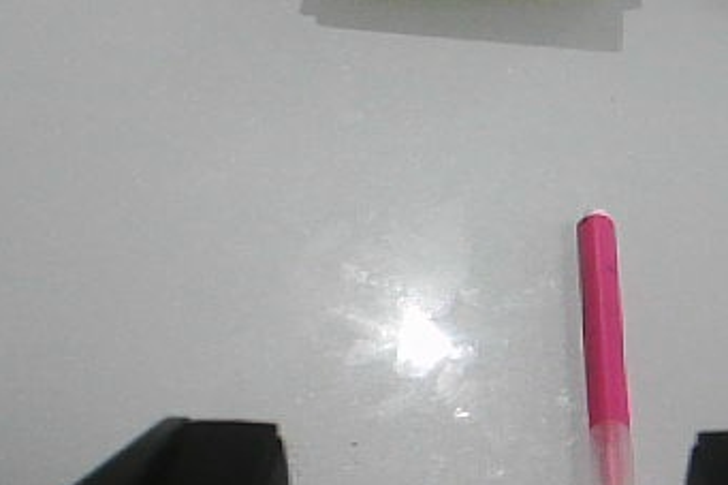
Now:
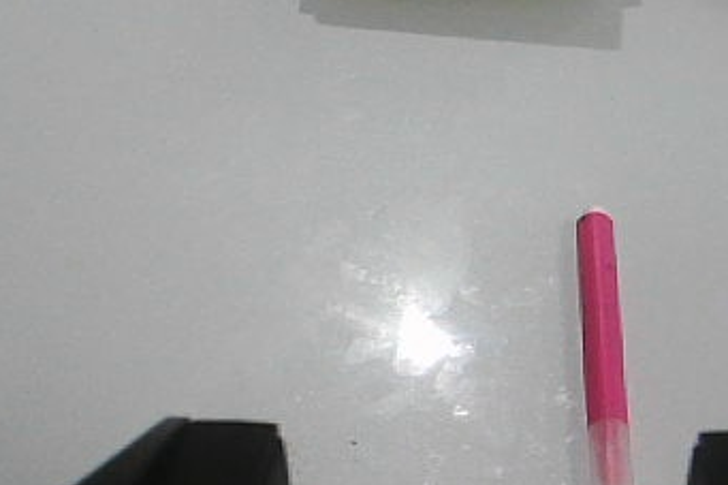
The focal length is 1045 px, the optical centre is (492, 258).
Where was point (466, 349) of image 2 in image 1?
[467, 351]
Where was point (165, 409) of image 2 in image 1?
[165, 409]
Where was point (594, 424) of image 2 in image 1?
[595, 426]
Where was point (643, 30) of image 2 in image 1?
[644, 33]
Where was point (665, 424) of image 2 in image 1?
[665, 426]
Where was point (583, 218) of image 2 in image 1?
[585, 221]
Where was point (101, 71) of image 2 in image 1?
[102, 72]
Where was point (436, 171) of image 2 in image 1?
[437, 173]
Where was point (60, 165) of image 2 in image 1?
[61, 166]
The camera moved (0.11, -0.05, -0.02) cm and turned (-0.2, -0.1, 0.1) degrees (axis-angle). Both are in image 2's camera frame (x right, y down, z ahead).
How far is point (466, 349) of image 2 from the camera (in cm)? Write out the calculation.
In image 1: (467, 351)
Lens distortion: small
With the camera's turn undone = (467, 351) rotated by (0.2, 0.1, -0.1) degrees = (469, 347)
Disparity in x = 469 − 466 = 3 px, too small to triangulate
Estimated depth ≈ 41.2 cm
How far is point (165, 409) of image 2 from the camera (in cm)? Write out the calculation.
In image 1: (165, 409)
Lens distortion: small
With the camera's turn undone = (165, 409) rotated by (0.2, 0.1, -0.1) degrees = (167, 406)
Disparity in y = 406 − 409 = -3 px, too small to triangulate
Estimated depth ≈ 39.9 cm
